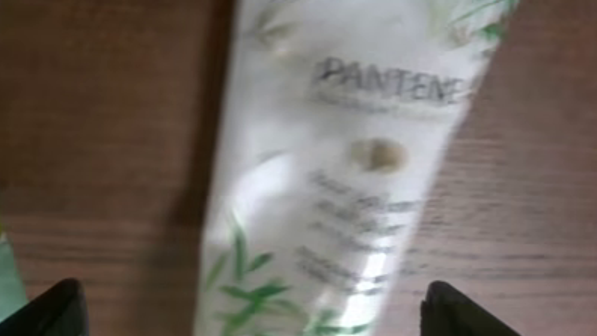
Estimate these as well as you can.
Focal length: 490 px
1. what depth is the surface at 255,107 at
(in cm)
Close to 13.0 centimetres.
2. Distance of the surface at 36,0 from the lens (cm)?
The camera is 11.3 centimetres from the surface at 36,0.
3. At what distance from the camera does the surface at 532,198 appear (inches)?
Somewhere near 7.1 inches.
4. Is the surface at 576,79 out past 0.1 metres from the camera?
yes
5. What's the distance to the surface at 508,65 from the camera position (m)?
The depth is 0.149 metres.
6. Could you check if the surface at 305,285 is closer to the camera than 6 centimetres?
no
